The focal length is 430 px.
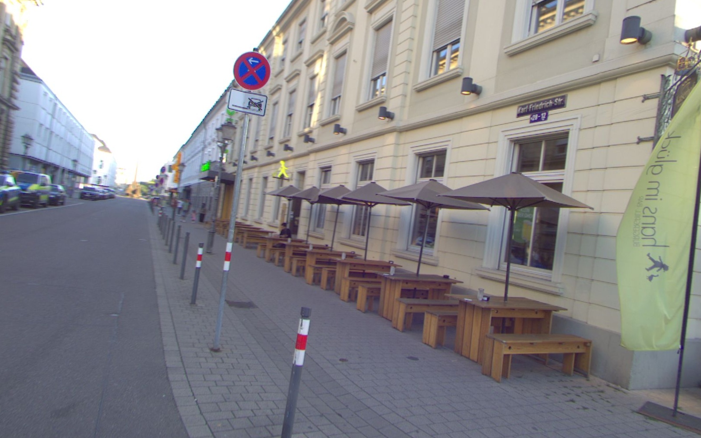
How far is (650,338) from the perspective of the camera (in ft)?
14.8

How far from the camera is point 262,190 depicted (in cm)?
2349

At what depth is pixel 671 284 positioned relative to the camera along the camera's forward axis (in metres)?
4.62

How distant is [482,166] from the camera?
27.1 ft

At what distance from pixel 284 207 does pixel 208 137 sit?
1357 inches

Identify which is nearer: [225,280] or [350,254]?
[225,280]

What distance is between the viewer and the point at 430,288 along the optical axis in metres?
7.78

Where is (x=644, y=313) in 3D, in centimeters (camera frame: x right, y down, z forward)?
(295, 91, 450)

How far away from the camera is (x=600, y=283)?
5991 mm

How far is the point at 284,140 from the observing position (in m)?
20.2

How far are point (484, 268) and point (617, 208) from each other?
2.49m

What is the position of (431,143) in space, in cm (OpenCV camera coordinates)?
(181, -162, 976)

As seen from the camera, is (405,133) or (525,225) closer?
(525,225)

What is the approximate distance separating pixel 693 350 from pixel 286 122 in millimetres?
17850

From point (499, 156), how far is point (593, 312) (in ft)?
10.00

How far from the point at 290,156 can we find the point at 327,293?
10486mm

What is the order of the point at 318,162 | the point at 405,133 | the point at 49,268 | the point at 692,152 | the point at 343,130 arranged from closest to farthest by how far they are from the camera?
the point at 692,152 → the point at 49,268 → the point at 405,133 → the point at 343,130 → the point at 318,162

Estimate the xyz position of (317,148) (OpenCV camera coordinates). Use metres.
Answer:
(-1.21, -2.46, 15.60)

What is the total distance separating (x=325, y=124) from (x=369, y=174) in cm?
380

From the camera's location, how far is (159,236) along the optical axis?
1829 centimetres

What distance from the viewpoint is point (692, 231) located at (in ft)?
14.8

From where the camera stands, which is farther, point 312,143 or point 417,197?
point 312,143

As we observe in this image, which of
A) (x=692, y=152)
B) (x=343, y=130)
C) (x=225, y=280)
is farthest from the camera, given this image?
(x=343, y=130)
